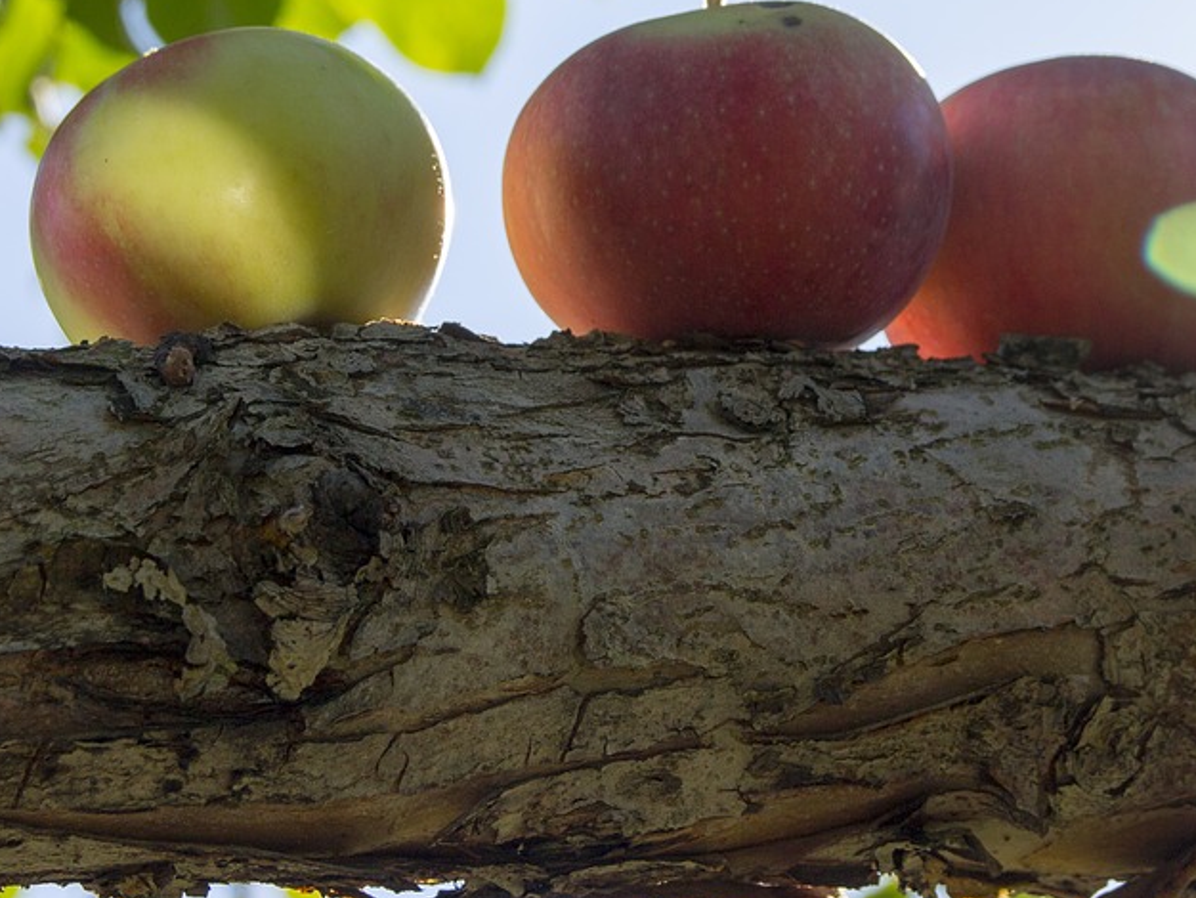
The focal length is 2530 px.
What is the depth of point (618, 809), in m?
0.356
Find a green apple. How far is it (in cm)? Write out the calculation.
Position in the image: (237, 195)
Edge pixels: (31, 218), (442, 171)
Apparent size = √((442 - 31)² + (218 - 171)²) = 414 px
Real size ≈ 6.9 cm
Depth = focal length · real size / apparent size = 2530 · 6.9 / 414 = 42.2 cm
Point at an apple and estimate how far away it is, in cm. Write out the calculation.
Position in the image: (728, 178)
Edge pixels: (503, 197), (948, 157)
Apparent size = √((948 - 503)² + (197 - 157)²) = 447 px
Real size ≈ 7.6 cm
Depth = focal length · real size / apparent size = 2530 · 7.6 / 447 = 43.0 cm
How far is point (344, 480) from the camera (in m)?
0.348
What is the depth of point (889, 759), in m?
0.363
